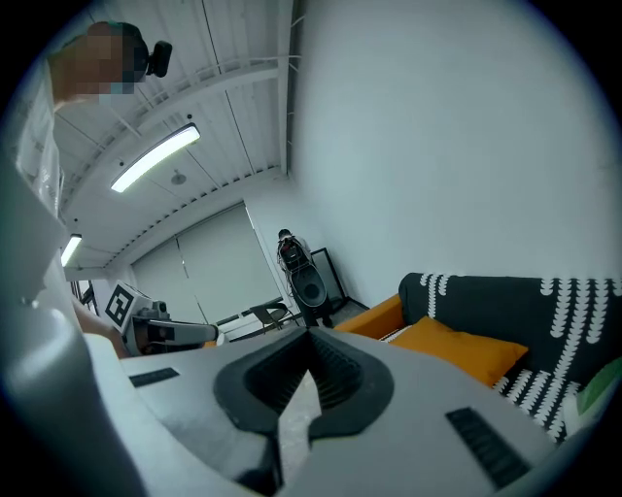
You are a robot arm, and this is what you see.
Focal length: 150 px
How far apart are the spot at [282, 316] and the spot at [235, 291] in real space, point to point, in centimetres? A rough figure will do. 122 cm.
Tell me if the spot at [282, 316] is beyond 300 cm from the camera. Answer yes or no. No.
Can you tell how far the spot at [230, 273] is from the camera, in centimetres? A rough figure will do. 264 cm.
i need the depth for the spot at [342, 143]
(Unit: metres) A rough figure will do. 1.04 m.
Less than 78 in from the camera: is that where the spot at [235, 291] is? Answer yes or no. No.
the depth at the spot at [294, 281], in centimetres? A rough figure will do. 175 cm.
